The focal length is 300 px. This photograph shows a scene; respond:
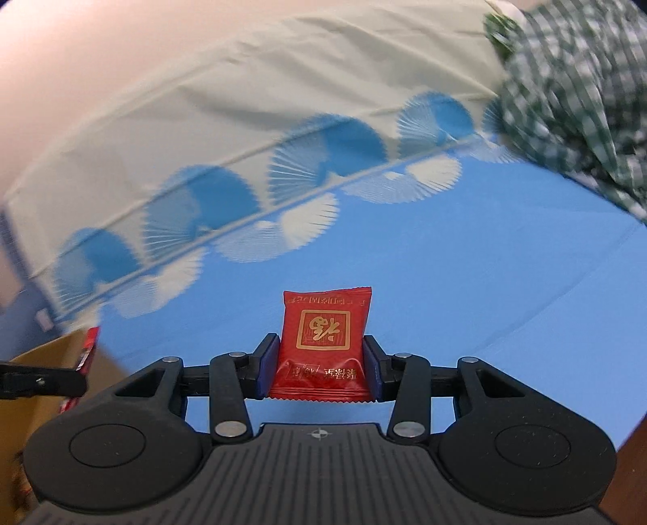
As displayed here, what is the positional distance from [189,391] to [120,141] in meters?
0.639

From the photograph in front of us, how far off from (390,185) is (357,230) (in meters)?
0.156

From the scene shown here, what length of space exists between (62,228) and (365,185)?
0.709m

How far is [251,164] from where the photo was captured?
584 mm

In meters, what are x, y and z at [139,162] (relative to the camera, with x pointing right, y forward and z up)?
(-0.379, 0.520, 0.227)

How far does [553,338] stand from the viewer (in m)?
0.250

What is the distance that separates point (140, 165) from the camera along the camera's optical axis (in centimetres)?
52.3

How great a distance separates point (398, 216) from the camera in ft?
1.711

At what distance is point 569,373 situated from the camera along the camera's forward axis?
21.4cm

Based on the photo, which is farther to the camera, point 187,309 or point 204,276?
point 204,276

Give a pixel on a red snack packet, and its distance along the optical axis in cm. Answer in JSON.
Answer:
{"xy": [323, 339], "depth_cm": 13.6}

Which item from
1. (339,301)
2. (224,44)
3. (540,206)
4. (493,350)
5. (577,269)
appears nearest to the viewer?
(339,301)

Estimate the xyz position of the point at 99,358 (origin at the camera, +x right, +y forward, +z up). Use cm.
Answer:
(-31.5, 33.2, -12.5)

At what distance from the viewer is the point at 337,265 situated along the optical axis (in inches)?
18.28

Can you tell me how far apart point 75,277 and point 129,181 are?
0.275m

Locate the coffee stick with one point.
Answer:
(88,347)

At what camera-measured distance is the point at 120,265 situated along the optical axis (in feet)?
1.903

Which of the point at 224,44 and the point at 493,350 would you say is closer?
the point at 493,350

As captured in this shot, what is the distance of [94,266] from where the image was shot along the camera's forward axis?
21.98 inches
